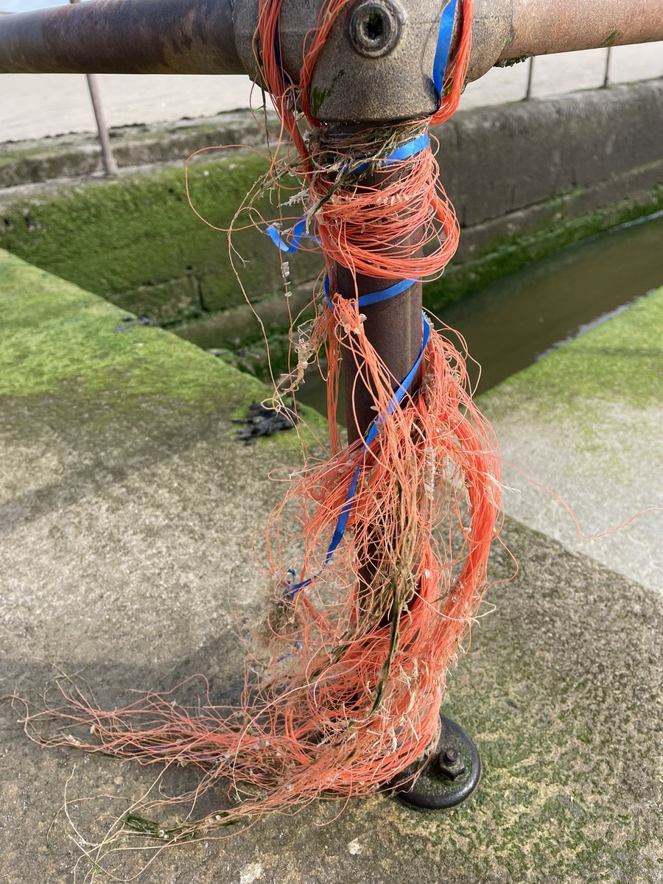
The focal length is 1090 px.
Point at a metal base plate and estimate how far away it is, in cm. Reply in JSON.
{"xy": [443, 773], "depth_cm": 87.5}
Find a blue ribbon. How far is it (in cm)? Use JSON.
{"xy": [367, 443], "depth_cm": 76.4}
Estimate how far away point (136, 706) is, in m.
0.97
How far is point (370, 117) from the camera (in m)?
0.66
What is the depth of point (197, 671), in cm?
99.8
